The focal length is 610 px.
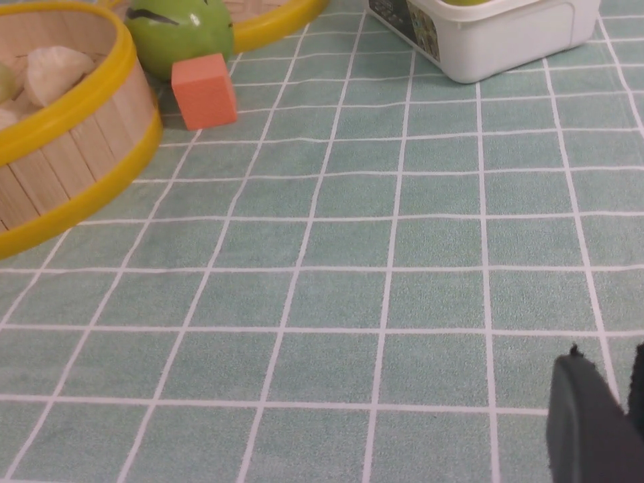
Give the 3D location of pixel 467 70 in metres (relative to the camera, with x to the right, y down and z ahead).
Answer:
(0.106, -0.125, 0.439)

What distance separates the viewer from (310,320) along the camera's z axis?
30.6 centimetres

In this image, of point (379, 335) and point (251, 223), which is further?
point (251, 223)

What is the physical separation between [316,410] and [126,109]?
0.250 m

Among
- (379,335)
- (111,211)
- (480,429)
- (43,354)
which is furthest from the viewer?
(111,211)

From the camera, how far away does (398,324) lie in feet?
0.965

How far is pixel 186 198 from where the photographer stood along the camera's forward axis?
402mm

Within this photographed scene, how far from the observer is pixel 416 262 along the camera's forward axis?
0.323m

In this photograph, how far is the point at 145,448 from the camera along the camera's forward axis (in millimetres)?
268

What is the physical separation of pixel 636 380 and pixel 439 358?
0.585 ft

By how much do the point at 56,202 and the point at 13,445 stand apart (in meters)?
0.156

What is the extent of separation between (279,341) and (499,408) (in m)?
0.109

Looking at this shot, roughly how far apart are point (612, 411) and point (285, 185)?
320 mm

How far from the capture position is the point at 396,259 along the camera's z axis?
0.328 metres

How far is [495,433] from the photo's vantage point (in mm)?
243

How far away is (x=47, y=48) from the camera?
471mm

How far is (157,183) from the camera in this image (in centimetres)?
42.0

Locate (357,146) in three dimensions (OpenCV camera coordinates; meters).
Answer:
(0.024, -0.065, 0.416)

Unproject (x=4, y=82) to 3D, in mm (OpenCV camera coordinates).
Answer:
(-238, -119, 482)

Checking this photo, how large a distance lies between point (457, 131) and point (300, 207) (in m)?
0.124

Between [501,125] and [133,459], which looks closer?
[133,459]

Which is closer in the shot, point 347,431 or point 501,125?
point 347,431

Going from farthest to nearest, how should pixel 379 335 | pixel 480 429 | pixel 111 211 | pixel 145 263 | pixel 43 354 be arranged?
pixel 111 211, pixel 145 263, pixel 43 354, pixel 379 335, pixel 480 429
